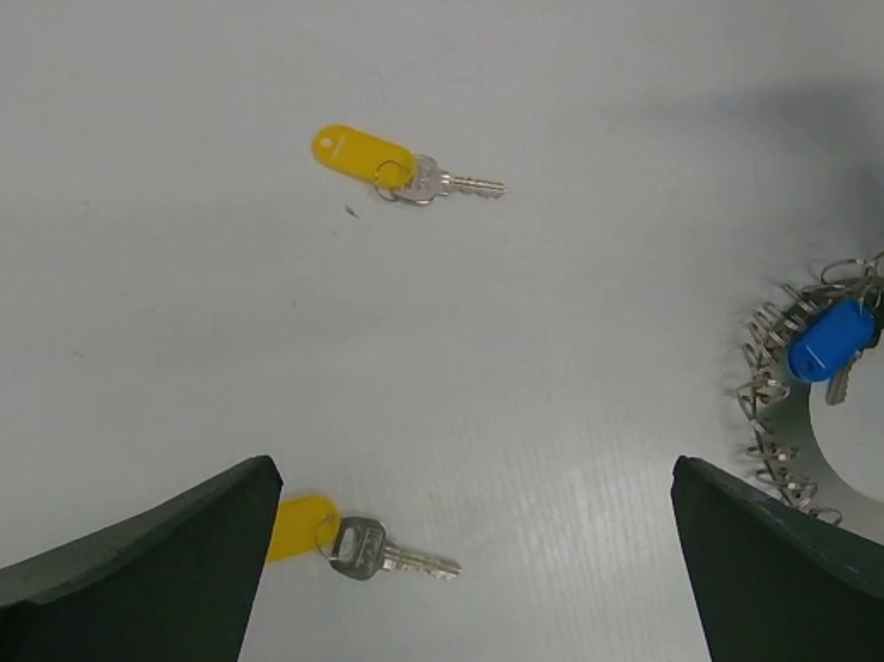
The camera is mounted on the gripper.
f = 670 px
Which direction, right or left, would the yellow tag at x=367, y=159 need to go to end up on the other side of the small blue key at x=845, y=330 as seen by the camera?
right
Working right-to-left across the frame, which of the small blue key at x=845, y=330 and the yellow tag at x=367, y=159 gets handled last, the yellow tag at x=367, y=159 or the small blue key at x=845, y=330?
the yellow tag
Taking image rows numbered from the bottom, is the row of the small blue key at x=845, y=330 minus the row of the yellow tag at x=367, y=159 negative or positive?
negative
